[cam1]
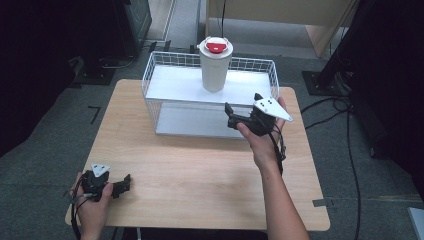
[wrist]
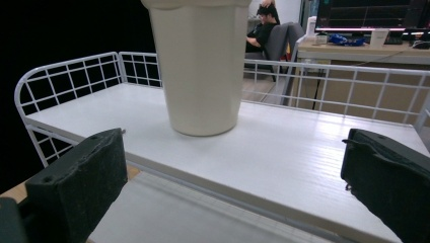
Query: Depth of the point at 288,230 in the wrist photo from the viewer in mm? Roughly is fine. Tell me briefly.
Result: Approximately 319 mm.
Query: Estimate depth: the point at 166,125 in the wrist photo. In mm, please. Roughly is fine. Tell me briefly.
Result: Somewhere near 220 mm.
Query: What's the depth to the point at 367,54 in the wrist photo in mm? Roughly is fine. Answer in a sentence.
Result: I'd estimate 1168 mm.
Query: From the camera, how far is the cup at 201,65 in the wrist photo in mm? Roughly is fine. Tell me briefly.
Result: Estimated at 168 mm.
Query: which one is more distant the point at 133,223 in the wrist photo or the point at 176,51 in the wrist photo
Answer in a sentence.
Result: That would be the point at 133,223 in the wrist photo.
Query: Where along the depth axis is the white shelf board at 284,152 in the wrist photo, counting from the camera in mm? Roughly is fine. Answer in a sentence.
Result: It's roughly 172 mm from the lens.
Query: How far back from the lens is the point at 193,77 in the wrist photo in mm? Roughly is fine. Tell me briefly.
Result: 173 mm from the camera.
